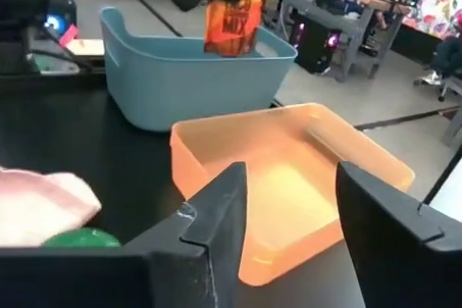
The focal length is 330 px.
Can you confirm whether the gripper is to the right of the packet @ column 231, row 20? Answer yes or no.
Answer: yes
what move in the camera's directions, left/right, up/down and forward/back, gets the orange bin @ column 279, row 181 to where the packet @ column 231, row 20 is?
Answer: 2.5in to the left; 8.3in up; 0.2in back
